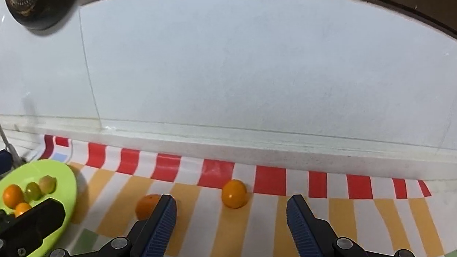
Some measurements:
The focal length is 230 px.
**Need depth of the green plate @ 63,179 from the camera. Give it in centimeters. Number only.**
26.8

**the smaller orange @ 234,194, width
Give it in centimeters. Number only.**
3.3

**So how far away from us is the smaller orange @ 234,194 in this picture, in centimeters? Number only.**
25.9

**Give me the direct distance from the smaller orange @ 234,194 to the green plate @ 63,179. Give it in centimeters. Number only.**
25.6

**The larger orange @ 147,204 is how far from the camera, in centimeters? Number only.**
23.1

